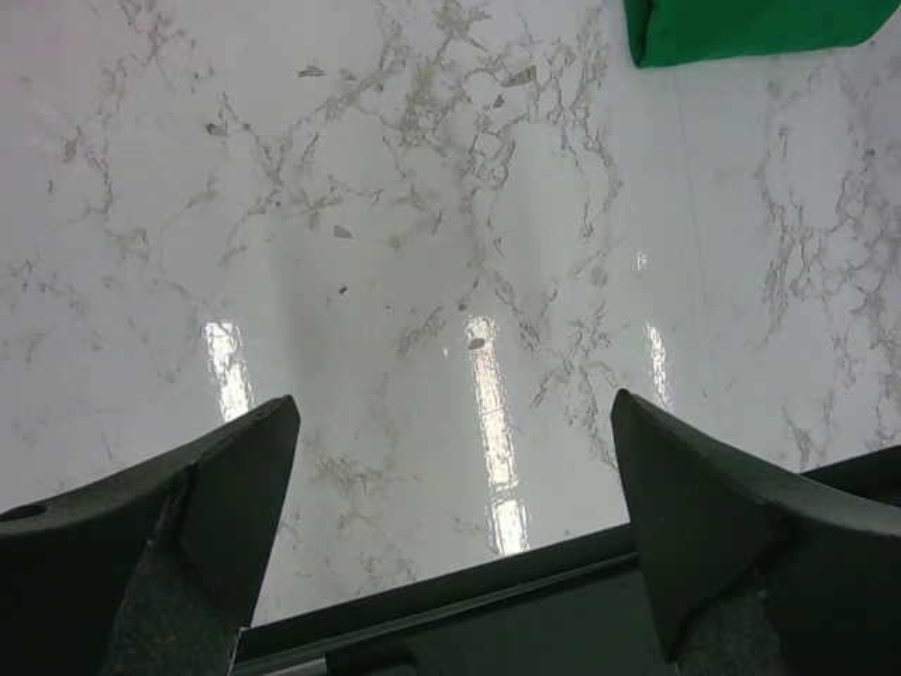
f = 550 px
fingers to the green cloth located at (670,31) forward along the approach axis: 29.0 centimetres.
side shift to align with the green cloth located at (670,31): Right: 13.6 centimetres.
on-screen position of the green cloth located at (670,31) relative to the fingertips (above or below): Above.
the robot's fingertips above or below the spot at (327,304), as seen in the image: Below.
